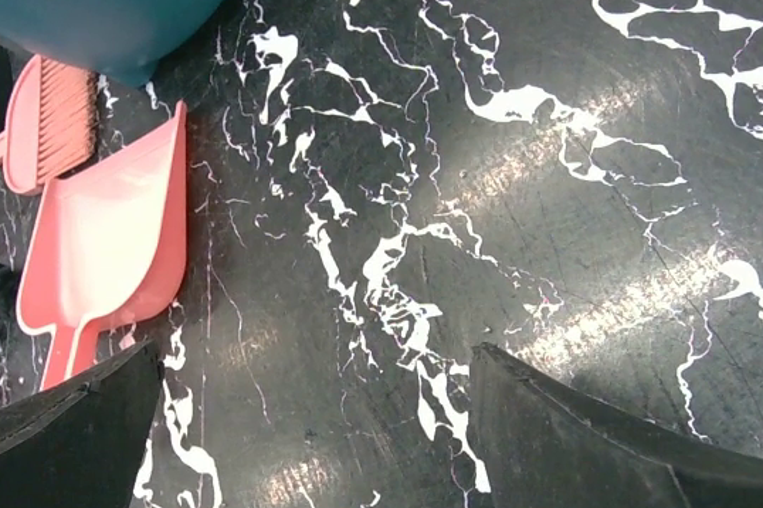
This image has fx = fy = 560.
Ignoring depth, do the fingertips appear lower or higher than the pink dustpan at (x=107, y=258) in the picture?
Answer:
lower
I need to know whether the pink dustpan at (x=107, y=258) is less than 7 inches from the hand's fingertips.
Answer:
no
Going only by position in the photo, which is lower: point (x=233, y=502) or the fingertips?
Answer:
point (x=233, y=502)
